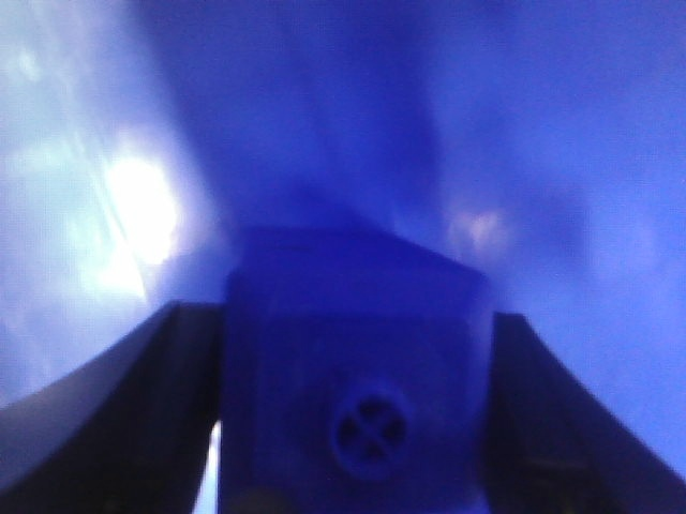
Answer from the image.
the surface at (x=364, y=238) distance from lens: 0.15 m
the surface at (x=274, y=392) camera distance: 0.08 m
more distant: the surface at (x=635, y=460) or the surface at (x=109, y=209): the surface at (x=109, y=209)
the surface at (x=386, y=481)-to-surface at (x=594, y=364) depth gap: 0.08 m
distance from camera to the surface at (x=161, y=496): 0.07 m
Euclidean the surface at (x=109, y=209)–the surface at (x=364, y=238): 0.07 m
